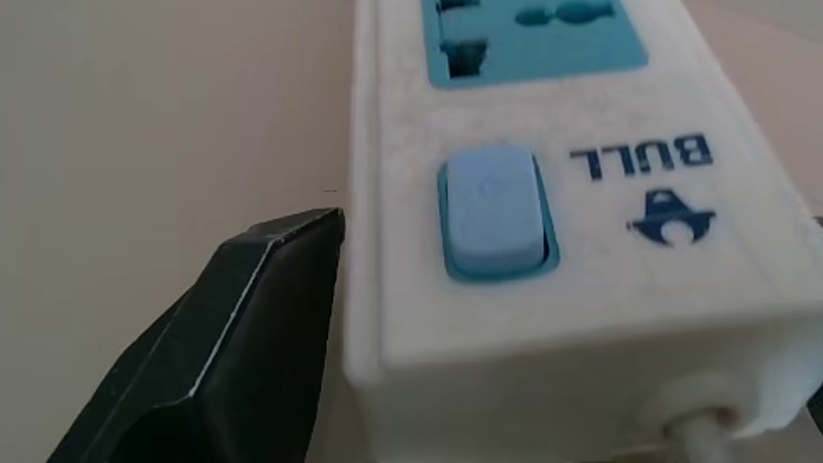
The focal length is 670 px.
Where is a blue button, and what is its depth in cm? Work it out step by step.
Position in the image: (495, 236)
Opposite edges: (446, 215), (541, 207)
Span in the image = sqrt((541 - 446)^2 + (215 - 207)^2) = 95 px
Actual span ≈ 1.0 cm
Distance = focal length * actual span / span in the image = 670 * 1.0 / 95 = 7.1 cm
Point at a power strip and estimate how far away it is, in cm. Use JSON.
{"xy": [589, 258], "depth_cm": 6.8}
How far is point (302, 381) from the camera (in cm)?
8.1
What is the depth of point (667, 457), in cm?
8.2
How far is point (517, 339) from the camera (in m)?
0.063
